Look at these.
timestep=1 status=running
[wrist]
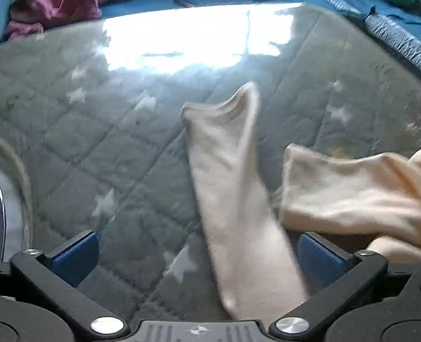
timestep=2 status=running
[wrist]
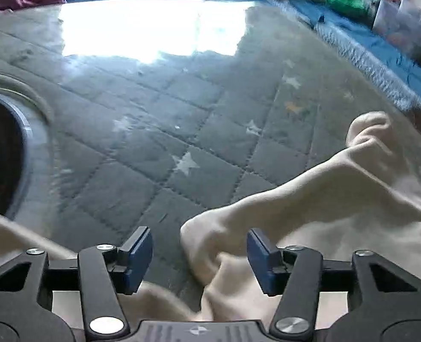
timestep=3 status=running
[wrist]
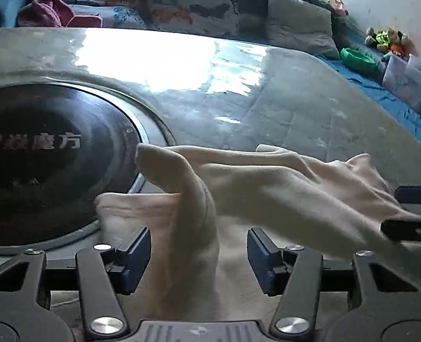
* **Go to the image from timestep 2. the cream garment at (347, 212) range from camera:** 24 cm.
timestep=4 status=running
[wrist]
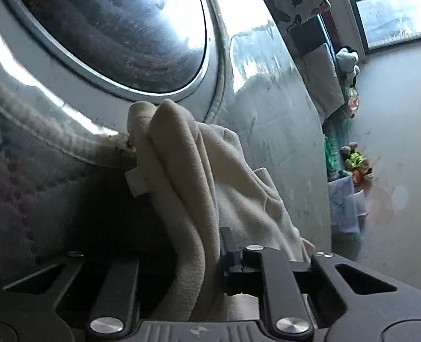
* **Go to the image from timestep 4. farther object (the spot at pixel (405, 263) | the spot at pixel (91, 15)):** The spot at pixel (405, 263).
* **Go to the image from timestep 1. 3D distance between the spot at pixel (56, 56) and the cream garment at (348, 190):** 37 cm.
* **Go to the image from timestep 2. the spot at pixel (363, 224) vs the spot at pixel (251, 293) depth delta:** 7 cm.
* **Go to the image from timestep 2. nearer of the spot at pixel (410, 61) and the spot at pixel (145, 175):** The spot at pixel (145, 175).
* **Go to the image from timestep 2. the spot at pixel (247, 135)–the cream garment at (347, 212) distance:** 12 cm.
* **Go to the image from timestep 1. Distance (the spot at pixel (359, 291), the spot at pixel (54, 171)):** 24 cm.
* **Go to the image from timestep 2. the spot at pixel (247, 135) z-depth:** 31 cm.
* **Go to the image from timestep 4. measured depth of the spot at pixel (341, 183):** 210 cm.
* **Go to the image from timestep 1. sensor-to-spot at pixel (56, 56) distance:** 35 cm.
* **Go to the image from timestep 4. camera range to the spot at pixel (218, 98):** 25 cm.
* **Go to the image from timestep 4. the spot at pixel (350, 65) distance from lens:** 218 cm.
